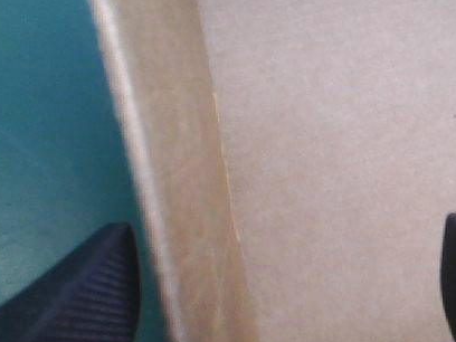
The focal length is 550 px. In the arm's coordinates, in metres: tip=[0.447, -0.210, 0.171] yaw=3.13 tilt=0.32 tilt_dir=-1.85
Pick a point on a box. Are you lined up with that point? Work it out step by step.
Box: pixel (361, 58)
Spot straight below the gripper: (268, 186)
Error right in the image ≈ 0.035 m
Error up in the image ≈ 0.046 m
Image right, in the arm's axes = (cos(yaw), sin(yaw)) = (cos(3.13), sin(3.13)) = (-1.000, 0.012)
Image up, in the arm's axes = (-sin(yaw), cos(yaw)) = (-0.012, -1.000)
Move = error right * image right + error up * image up = 0.035 * (-1.000, 0.012) + 0.046 * (-0.012, -1.000) = (-0.036, -0.046) m
Goal = tip + move = (0.447, -0.210) + (-0.036, -0.046) = (0.411, -0.256) m
Distance to move = sqrt((-0.036)^2 + (-0.046)^2) = 0.058 m
Lined up (within 0.02 m)? 0.058 >= 0.02, so no
